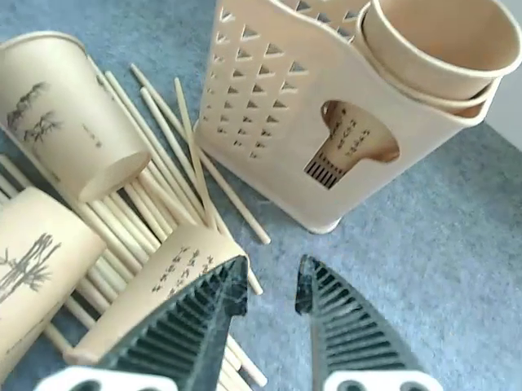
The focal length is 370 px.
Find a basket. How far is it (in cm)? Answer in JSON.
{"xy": [277, 130], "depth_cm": 23.5}
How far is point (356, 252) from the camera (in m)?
0.30
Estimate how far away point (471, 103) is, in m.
0.17
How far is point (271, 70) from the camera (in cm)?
20.1
